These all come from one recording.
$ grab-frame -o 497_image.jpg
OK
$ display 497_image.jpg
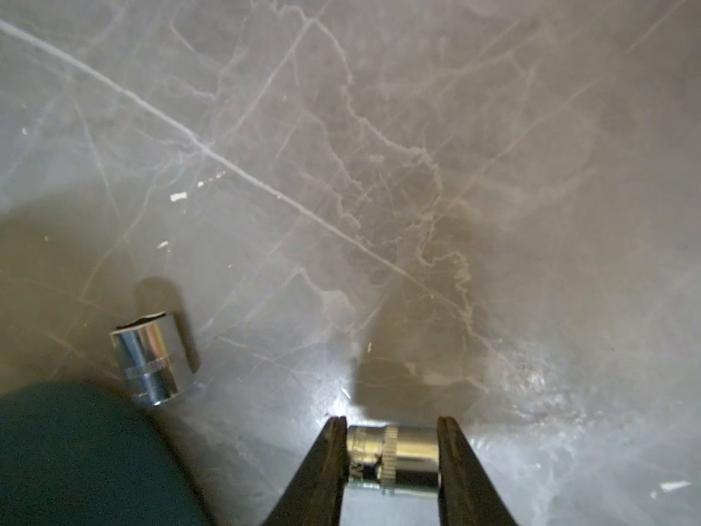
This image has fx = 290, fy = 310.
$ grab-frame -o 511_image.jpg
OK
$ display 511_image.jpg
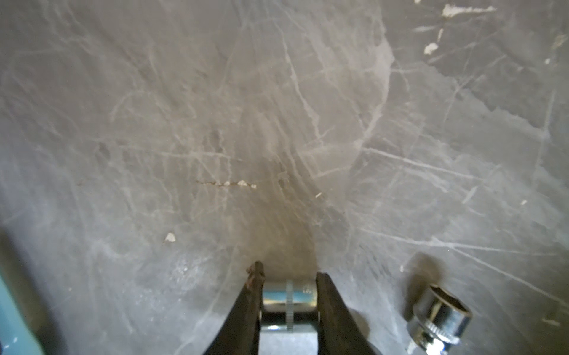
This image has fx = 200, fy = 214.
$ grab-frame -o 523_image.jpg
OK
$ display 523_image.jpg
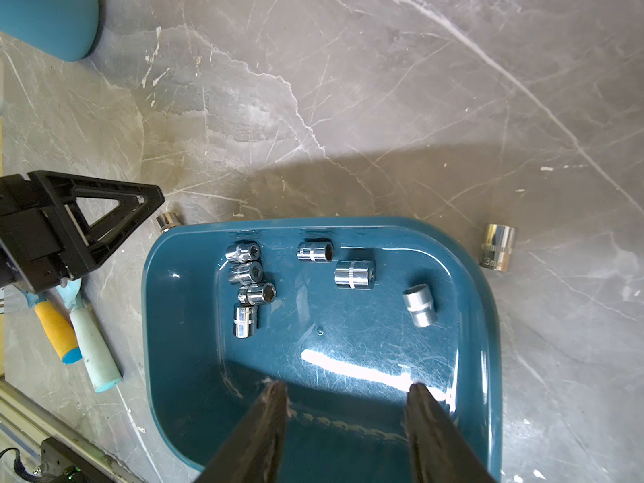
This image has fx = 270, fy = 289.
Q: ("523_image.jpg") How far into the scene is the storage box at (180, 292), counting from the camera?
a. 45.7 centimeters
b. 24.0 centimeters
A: b. 24.0 centimeters
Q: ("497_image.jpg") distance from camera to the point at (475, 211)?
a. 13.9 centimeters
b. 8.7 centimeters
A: b. 8.7 centimeters
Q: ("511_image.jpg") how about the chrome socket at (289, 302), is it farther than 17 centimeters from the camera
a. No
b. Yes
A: a. No
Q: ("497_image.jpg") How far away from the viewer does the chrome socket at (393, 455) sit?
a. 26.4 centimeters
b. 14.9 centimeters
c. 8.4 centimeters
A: c. 8.4 centimeters
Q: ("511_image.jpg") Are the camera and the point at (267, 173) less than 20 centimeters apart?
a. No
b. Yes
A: b. Yes
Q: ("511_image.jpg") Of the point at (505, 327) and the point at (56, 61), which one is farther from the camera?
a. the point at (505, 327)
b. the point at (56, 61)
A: a. the point at (505, 327)
